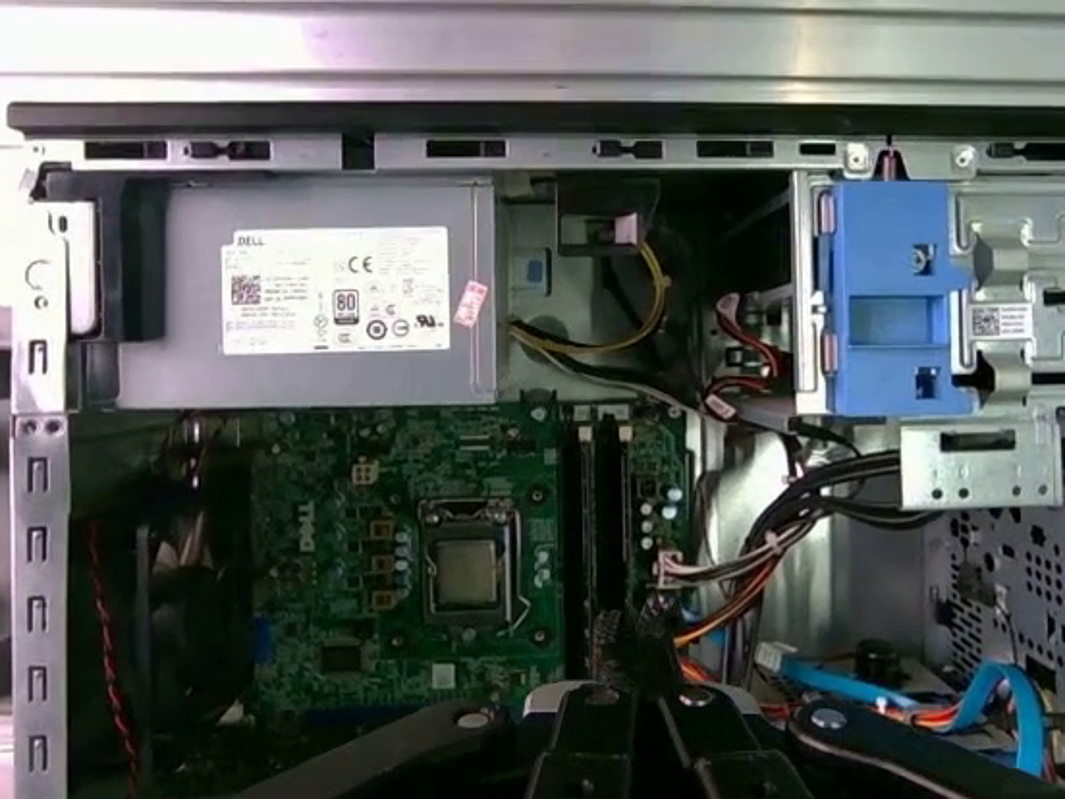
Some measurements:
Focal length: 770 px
To fit around the grey power supply box at pixel (321, 288), the fingers should spread 0.079m.
In the real world, the longest dimension of the grey power supply box at pixel (321, 288) is about 0.112m.
The photo places the grey power supply box at pixel (321, 288) at a depth of 0.263m.
